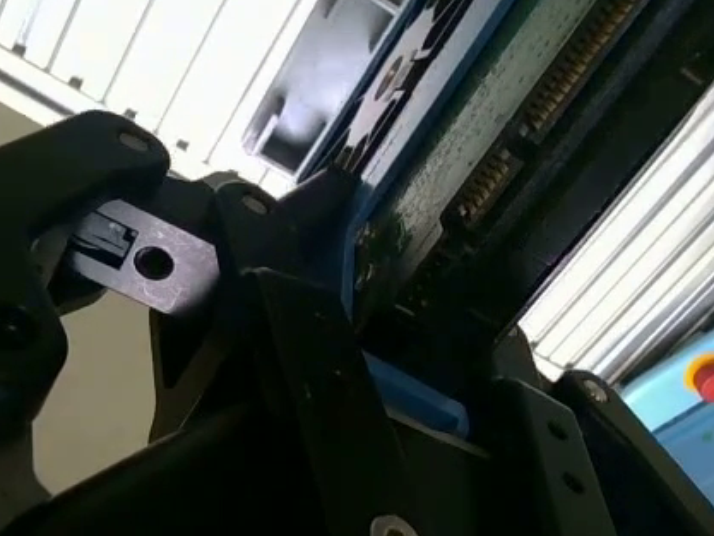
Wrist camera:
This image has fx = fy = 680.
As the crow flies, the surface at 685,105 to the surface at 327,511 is 82mm.
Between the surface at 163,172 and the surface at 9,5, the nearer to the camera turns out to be the surface at 163,172.
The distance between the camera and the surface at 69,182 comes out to 93mm.
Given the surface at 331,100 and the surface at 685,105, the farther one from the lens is the surface at 331,100.
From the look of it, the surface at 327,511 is 67mm from the camera.
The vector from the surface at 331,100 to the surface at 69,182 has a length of 366mm.
